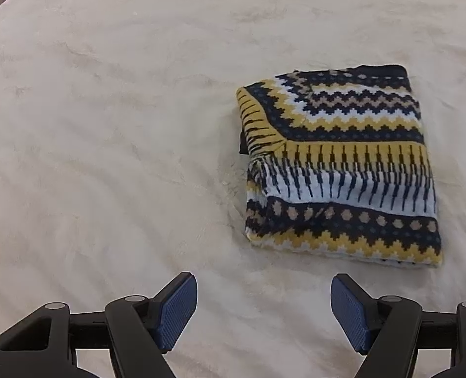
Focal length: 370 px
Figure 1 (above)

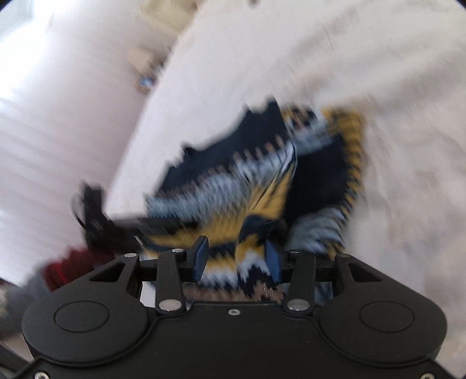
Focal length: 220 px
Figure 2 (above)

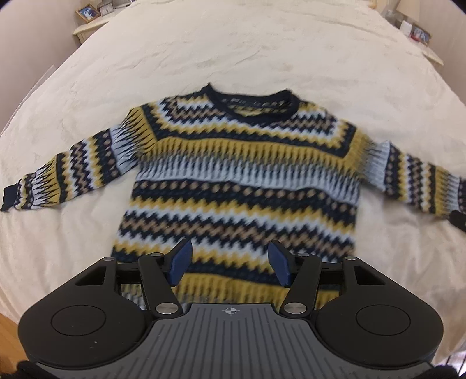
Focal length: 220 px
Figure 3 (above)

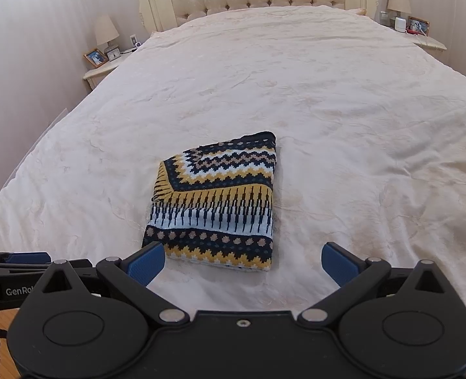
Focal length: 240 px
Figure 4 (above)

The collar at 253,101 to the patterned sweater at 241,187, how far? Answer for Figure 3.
About 191 mm.
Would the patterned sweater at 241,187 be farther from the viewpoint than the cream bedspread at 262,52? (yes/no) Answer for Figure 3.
No.
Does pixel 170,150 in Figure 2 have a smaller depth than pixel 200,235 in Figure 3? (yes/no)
No.
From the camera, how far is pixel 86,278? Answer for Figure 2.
About 62 mm.
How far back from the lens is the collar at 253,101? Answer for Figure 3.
About 397 mm.
